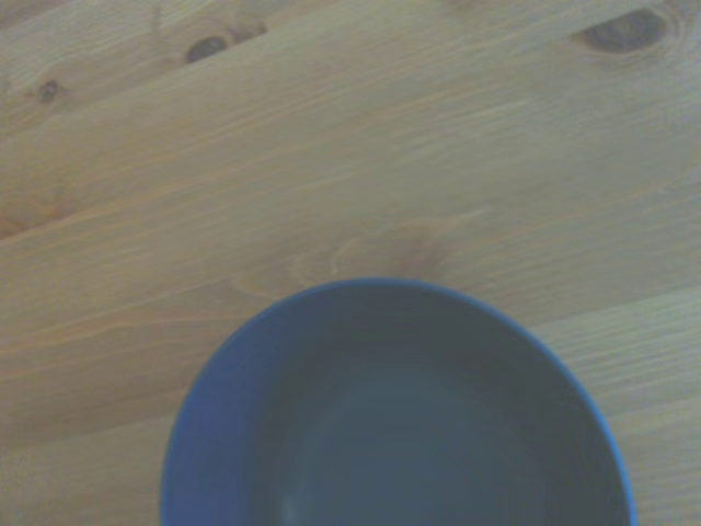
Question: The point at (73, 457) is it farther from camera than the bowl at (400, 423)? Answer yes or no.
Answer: yes

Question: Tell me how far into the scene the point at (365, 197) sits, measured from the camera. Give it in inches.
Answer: The point at (365, 197) sits about 9.6 in away.

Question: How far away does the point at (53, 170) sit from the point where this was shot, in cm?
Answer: Depth: 29.1 cm.

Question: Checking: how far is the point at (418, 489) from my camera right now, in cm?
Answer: 21.1 cm.

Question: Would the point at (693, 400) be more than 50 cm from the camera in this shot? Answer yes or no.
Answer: no

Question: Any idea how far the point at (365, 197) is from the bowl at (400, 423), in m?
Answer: Looks like 0.081 m.

